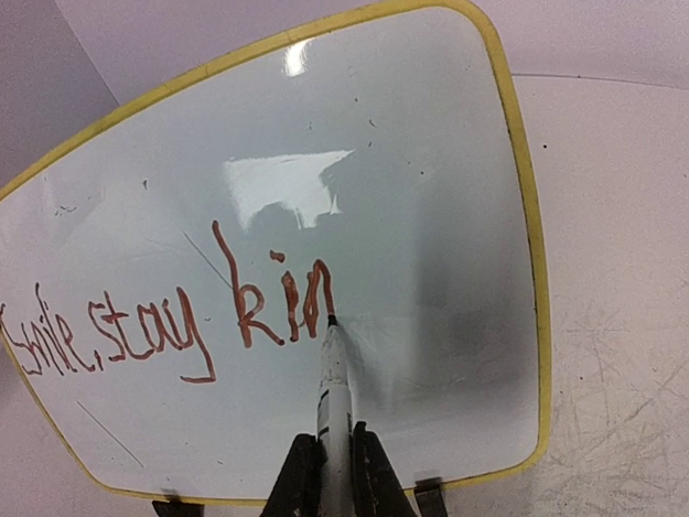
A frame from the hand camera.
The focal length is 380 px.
1. What's the distance to the surface at <438, 320> from the camera position? In inches, please. Just the number.
5.3
2. is the camera less than 8 inches away from the surface at <257, 278>
Yes or no?
yes
3. Which of these two is further from the camera: the surface at <111, 426>, the surface at <42, 420>?
surface at <42, 420>
4. Would you say the surface at <401, 458> is behind the surface at <308, 133>, depth-wise, from the camera's view? Yes or no?
yes
5. Let me know the depth of the surface at <380, 92>. In inches, please. Just the number.
4.4
6. Measure the surface at <257, 278> to the surface at <380, 92>, straight line. In inches, please. Just the number.
3.1
